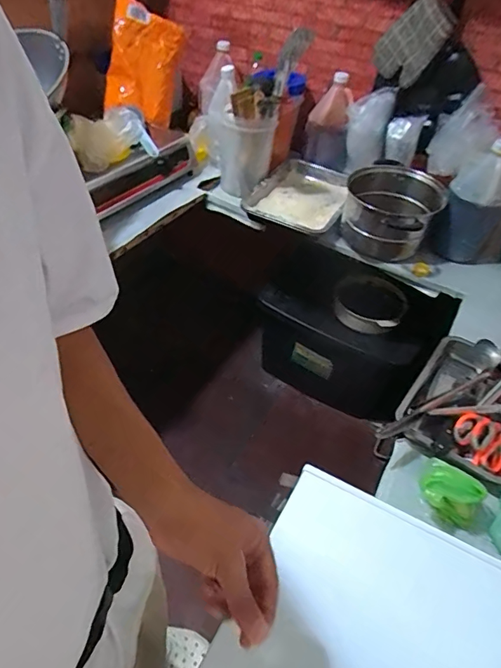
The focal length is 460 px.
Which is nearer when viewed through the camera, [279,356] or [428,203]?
[428,203]

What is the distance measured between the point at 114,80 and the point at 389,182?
0.873m

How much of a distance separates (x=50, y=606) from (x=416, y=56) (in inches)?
58.09

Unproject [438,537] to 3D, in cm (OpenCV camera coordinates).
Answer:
(22.1, 24.1, 54.1)

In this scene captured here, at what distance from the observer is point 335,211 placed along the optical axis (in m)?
1.309

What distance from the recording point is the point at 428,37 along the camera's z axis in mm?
1224

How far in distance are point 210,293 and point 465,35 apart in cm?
109.2

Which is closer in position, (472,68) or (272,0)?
(472,68)

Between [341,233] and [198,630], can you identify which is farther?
[341,233]

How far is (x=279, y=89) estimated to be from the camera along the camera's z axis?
4.193 feet

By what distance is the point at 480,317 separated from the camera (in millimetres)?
1168

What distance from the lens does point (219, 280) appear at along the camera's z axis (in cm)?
165.7

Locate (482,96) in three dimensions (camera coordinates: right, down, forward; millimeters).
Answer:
(618, -630, 1301)

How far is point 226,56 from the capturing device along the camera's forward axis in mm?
1533

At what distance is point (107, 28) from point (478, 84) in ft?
3.447

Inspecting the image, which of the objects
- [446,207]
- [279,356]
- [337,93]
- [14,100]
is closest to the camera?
[14,100]

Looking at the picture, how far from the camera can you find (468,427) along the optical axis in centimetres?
82.0

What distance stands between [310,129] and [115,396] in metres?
1.356

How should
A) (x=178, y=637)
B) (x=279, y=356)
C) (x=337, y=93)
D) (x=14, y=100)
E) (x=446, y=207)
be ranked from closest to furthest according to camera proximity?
1. (x=14, y=100)
2. (x=178, y=637)
3. (x=446, y=207)
4. (x=337, y=93)
5. (x=279, y=356)

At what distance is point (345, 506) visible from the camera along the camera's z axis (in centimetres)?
57.4

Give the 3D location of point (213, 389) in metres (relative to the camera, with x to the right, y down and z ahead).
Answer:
(-0.153, 0.228, 1.845)

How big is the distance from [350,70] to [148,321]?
109.5 centimetres

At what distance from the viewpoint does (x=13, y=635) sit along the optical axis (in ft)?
0.929
